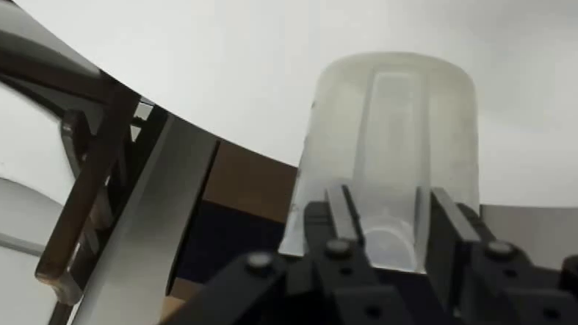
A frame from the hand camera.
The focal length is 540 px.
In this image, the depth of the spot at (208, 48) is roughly 0.44m.
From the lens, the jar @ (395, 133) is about 0.18m away.
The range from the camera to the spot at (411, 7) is 0.38m.
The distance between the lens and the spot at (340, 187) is 0.16m.
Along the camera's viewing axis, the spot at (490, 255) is 0.13m out.
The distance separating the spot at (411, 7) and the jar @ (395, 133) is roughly 0.22m.
